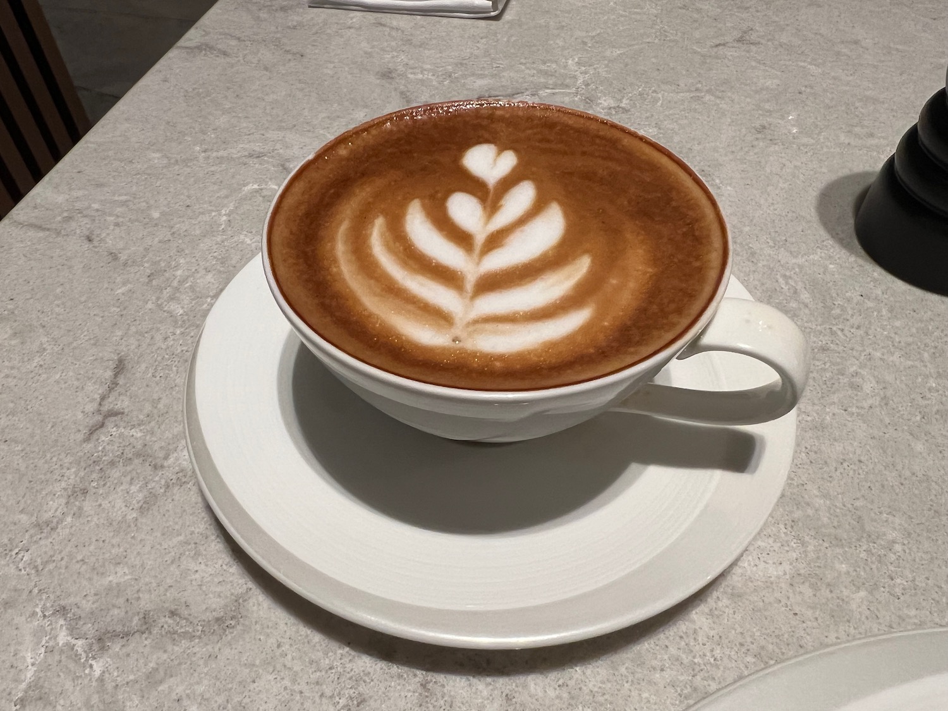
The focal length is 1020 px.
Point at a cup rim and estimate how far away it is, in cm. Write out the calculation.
Location: (493, 394)
Edge pixels: (265, 276), (724, 284)
Size in pixels = √((724 - 265)² + (284 - 276)²) = 459 px
Real size ≈ 10.2 cm
Distance from the camera = focal length × real size / size in pixels = 1020 × 10.2 / 459 = 22.7 cm
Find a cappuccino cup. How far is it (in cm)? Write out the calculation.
Location: (517, 274)
Edge pixels: (267, 221), (801, 335)
Size in pixels = √((801 - 267)² + (335 - 221)²) = 546 px
Real size ≈ 14.1 cm
Distance from the camera = focal length × real size / size in pixels = 1020 × 14.1 / 546 = 26.3 cm
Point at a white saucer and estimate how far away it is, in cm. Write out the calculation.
Location: (469, 498)
Edge pixels: (189, 451), (749, 536)
Size in pixels = √((749 - 189)² + (536 - 451)²) = 566 px
Real size ≈ 14.1 cm
Distance from the camera = focal length × real size / size in pixels = 1020 × 14.1 / 566 = 25.4 cm
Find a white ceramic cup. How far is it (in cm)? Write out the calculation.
Location: (585, 395)
Edge pixels: (342, 380), (809, 369)
Size in pixels = √((809 - 342)² + (380 - 369)²) = 467 px
Real size ≈ 10.9 cm
Distance from the camera = focal length × real size / size in pixels = 1020 × 10.9 / 467 = 23.8 cm
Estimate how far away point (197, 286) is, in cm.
34.6
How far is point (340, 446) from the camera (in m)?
0.27
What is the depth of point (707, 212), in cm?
26.7
